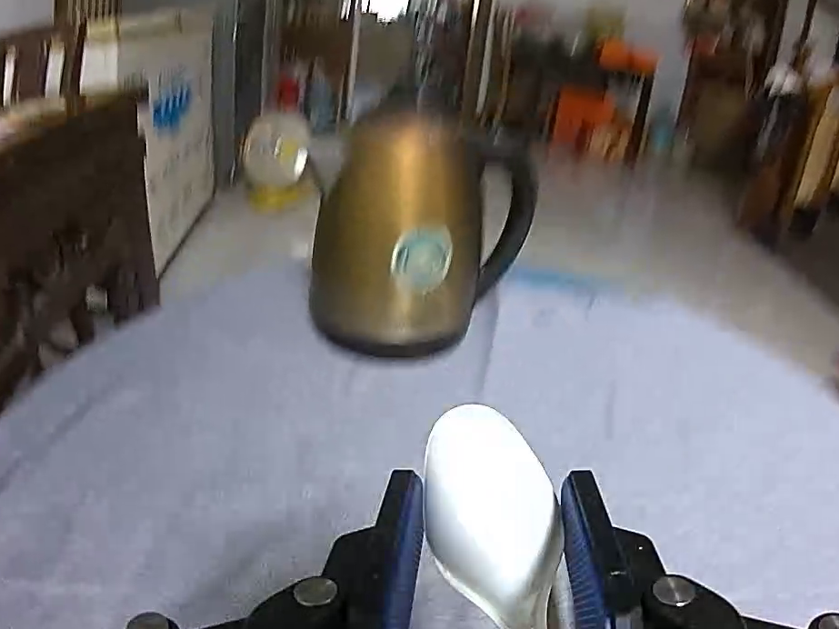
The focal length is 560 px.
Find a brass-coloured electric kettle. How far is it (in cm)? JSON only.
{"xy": [397, 275], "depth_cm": 54.4}
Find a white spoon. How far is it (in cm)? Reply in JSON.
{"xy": [494, 522], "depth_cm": 11.7}
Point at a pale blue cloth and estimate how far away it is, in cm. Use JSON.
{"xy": [191, 464], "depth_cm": 41.4}
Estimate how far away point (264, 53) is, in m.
2.71
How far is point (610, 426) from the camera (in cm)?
53.1
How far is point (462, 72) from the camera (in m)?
4.18
